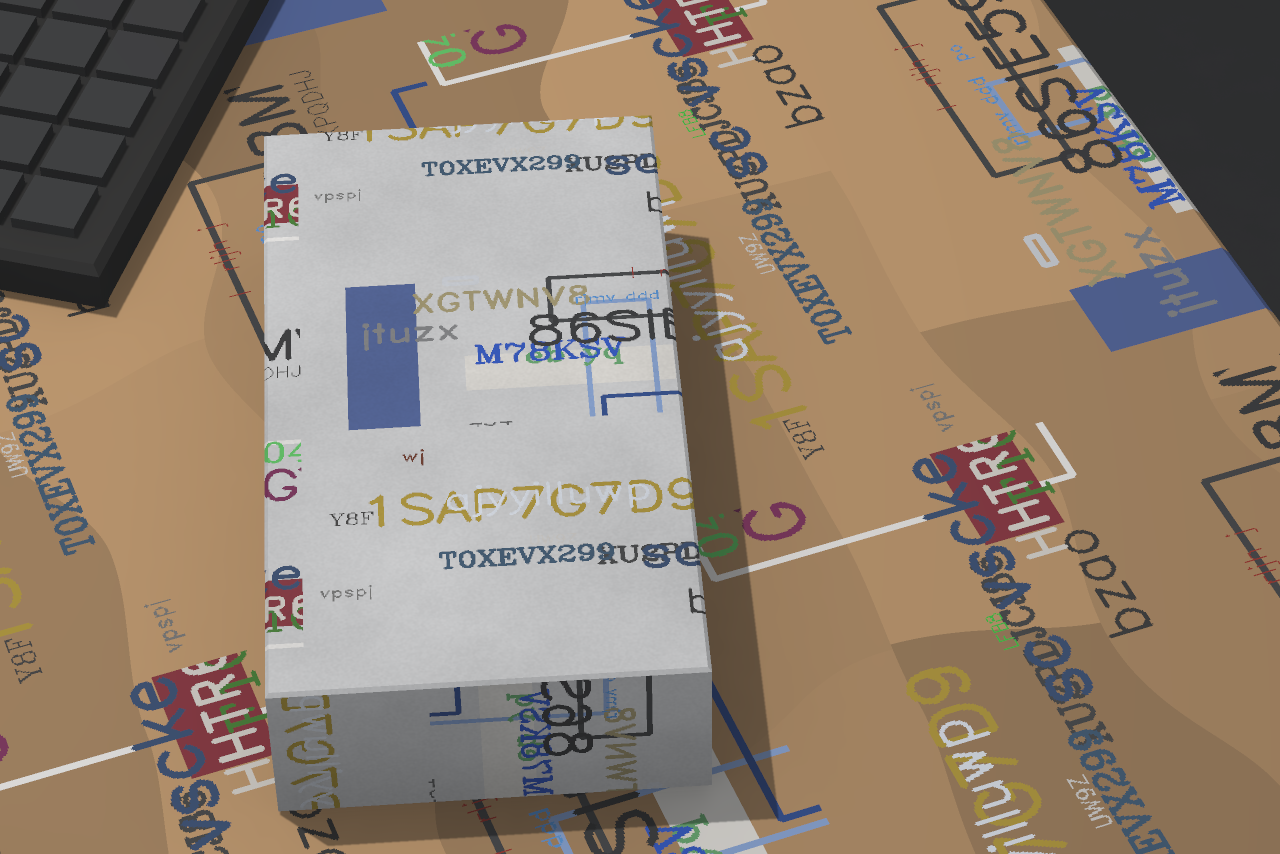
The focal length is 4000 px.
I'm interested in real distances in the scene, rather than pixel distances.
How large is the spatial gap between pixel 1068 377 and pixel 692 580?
0.138m

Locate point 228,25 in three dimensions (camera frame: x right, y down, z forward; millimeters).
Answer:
(-104, -101, 1008)

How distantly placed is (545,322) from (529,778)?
111 millimetres

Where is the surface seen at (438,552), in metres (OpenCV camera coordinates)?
(-0.042, 0.026, 0.843)

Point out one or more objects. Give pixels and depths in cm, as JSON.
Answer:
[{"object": "box", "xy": [476, 469], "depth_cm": 86.1}]

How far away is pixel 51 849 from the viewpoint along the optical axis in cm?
83.5

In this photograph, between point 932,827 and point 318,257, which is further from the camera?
point 318,257

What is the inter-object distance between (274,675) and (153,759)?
0.048 meters

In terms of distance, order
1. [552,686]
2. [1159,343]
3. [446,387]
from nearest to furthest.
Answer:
[552,686] < [446,387] < [1159,343]

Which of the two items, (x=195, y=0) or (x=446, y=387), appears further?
(x=195, y=0)

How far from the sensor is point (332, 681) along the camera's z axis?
0.818 m

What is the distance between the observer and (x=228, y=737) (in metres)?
0.857

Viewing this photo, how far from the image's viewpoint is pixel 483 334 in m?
0.891

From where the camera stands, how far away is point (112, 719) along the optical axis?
86.1cm

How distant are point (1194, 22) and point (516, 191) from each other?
147.1cm

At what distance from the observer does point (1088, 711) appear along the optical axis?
85.9 centimetres

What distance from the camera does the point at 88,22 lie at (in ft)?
3.302

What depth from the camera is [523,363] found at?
2.900 ft
